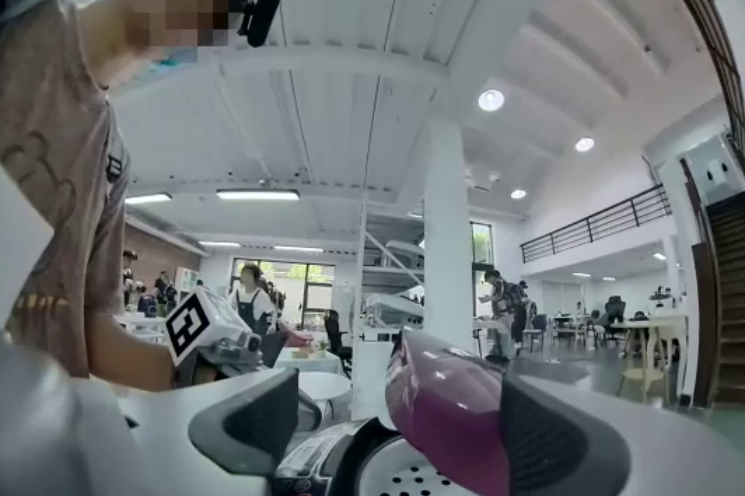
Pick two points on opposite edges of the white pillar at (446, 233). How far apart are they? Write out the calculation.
Real size: about 29.1 cm
Edges: (426, 234), (469, 233)
Size in the image = sqrt((469 - 426)^2 + (234 - 233)^2) = 43 px
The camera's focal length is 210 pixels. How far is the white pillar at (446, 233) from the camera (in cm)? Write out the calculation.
Distance from the camera = focal length * real size / size in the image = 210 * 29.1 / 43 = 142.1 cm
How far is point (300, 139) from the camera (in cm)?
200.7
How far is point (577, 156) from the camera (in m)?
5.107
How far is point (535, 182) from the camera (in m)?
6.807
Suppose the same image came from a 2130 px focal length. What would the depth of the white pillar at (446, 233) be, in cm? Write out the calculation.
Distance from the camera = focal length * real size / size in the image = 2130 * 29.1 / 43 = 1441.5 cm
